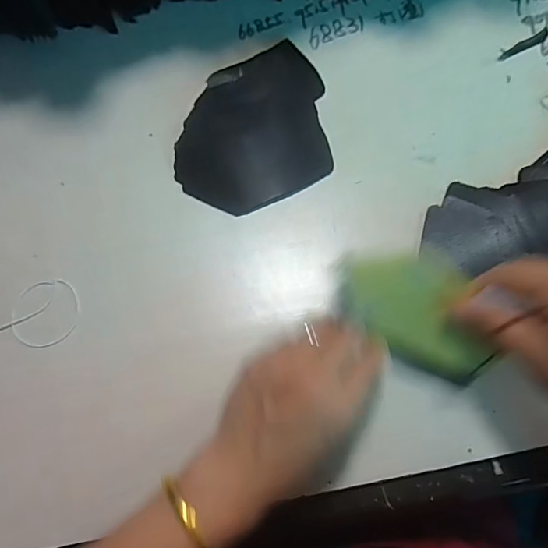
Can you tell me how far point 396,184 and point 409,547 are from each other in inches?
12.74

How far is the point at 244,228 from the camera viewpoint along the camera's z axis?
0.39 meters

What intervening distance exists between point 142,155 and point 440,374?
0.32 m

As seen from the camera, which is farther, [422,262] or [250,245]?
[250,245]

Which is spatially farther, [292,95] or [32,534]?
[292,95]

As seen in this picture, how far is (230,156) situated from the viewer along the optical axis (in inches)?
16.12

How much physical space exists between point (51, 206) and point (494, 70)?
1.408 ft

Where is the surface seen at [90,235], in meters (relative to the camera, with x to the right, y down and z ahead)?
(-0.158, -0.032, 0.383)

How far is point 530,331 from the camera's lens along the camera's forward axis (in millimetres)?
257

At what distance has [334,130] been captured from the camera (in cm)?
42.0

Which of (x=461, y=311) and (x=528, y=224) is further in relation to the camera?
(x=528, y=224)

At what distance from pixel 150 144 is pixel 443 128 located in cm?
26.8

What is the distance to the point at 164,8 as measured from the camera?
472mm

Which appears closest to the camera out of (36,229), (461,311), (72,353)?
(461,311)

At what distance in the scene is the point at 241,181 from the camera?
15.84 inches

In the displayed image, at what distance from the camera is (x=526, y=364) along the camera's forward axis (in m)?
0.26

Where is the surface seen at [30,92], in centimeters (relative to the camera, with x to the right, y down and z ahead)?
(-23.0, -16.8, 43.4)

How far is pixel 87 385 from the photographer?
0.34m

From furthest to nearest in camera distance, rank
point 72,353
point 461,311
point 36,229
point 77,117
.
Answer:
point 77,117
point 36,229
point 72,353
point 461,311

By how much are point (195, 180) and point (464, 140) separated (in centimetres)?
24.6

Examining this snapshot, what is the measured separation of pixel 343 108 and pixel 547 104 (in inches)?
7.34

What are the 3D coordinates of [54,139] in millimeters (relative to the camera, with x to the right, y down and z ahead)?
(-201, -120, 417)

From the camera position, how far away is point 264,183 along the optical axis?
0.40m
